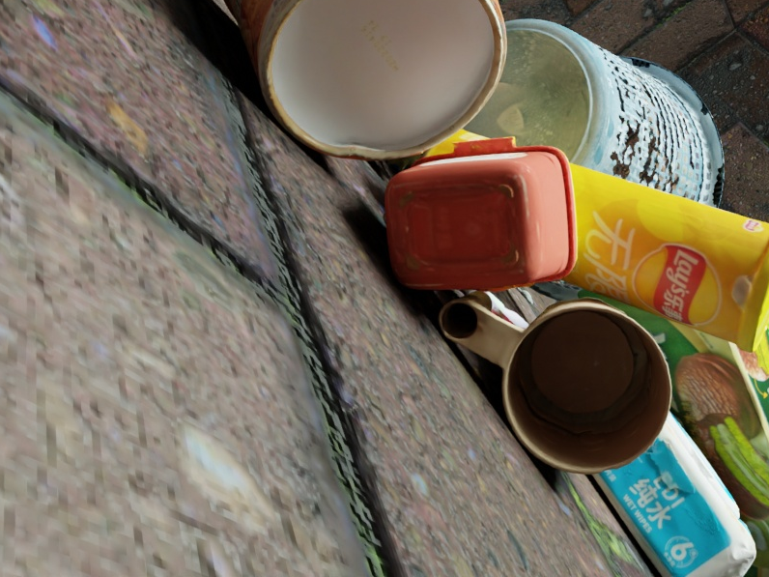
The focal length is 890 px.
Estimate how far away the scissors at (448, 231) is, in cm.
62.6
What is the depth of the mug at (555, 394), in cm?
49.1
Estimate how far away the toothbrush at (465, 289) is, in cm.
55.9
